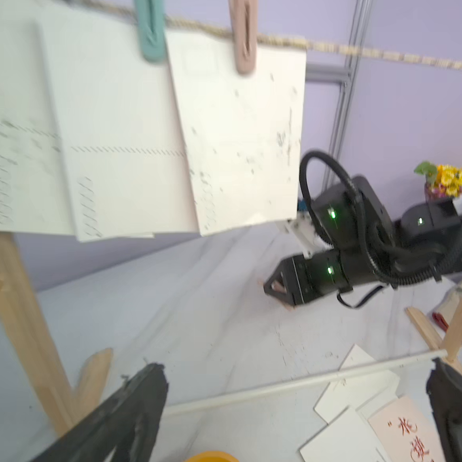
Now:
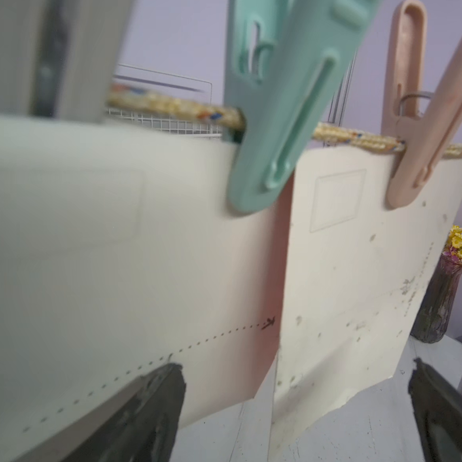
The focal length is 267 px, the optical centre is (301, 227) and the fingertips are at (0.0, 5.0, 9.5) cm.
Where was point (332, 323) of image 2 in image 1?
[223, 147]
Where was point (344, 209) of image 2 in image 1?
[207, 66]
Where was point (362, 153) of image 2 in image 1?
[212, 36]
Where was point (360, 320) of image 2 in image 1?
[248, 155]
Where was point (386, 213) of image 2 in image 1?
[241, 77]
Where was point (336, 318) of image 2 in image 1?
[225, 144]
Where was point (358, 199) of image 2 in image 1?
[216, 63]
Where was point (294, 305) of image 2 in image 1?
[187, 119]
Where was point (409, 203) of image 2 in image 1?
[253, 72]
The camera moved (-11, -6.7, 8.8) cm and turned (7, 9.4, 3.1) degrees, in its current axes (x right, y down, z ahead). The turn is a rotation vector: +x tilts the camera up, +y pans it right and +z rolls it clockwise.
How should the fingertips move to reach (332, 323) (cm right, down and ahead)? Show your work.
Match in image 1: (223, 147)
Lens distortion: small
With the camera's turn undone = (223, 147) rotated by (-7, -9.4, -3.1) degrees = (172, 183)
Shift in x = 172 − 332 = -160 px
Pixels from centre = 172 − 301 = -129 px
Depth = (focal length × move right − pixels from centre × move ahead) / shift = (267 × (-11) − (-129) × 8.8) / (-160) = (-2937 − (-1135.2)) / (-160) = -1801.8 / (-160) = 11.3 cm
Right of the camera ≈ 1.3 cm
Down from the camera ≈ 3.8 cm
Offset = (right, down, depth) − fingertips = (1.3, 3.8, 11.3) − (0.0, 5.0, 9.5) = (1.3, -1.2, 1.8) cm
Would the fingertips close on that exact spot? no
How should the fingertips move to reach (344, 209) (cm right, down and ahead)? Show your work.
Match in image 1: (207, 66)
Lens distortion: small
With the camera's turn undone = (207, 66) rotated by (-7, -9.4, -3.1) degrees = (154, 104)
Shift in x = 154 − 344 = -190 px
Pixels from centre = 154 − 301 = -147 px
Depth = (focal length × move right − pixels from centre × move ahead) / shift = (267 × (-11) − (-147) × 8.8) / (-190) = (-2937 − (-1293.6)) / (-190) = -1643.4 / (-190) = 8.6 cm
Right of the camera = (x − centre x) × depth / focal length = (344 − 301) × 8.6 / 267 = 1.4 cm
Down from the camera = (y − centre y) × depth / focal length = (209 − 227) × 8.6 / 267 = -0.6 cm
Offset = (right, down, depth) − fingertips = (1.4, -0.6, 8.6) − (0.0, 5.0, 9.5) = (1.4, -5.6, -0.9) cm
Would the fingertips close on that exact spot? no
